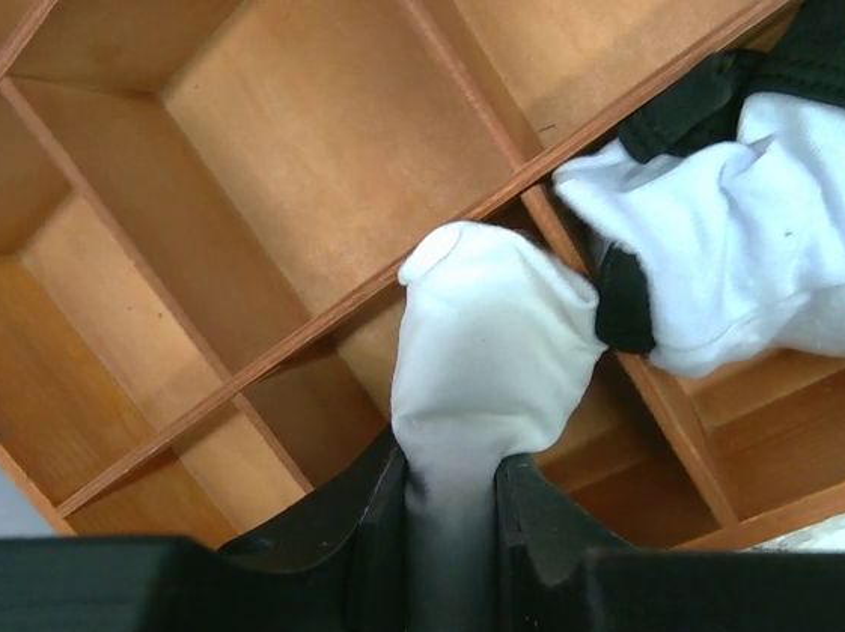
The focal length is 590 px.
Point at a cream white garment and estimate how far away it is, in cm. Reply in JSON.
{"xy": [802, 233], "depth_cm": 9.8}
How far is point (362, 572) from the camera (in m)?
0.08
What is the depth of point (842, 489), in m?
0.11
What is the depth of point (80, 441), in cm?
18.8
